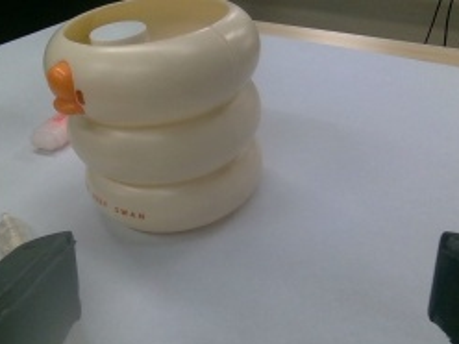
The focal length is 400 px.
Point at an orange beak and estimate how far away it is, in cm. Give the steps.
Location: (69, 100)
Edges: (58, 64), (72, 114)
Apparent span = √((72 - 58)² + (114 - 64)²) = 52 px
Physical span ≈ 2.0 cm
Depth = focal length × physical span / apparent span = 400 × 2.0 / 52 = 15.4 cm
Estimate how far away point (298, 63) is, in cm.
37.6
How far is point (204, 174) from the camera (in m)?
0.193
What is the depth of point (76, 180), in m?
0.267
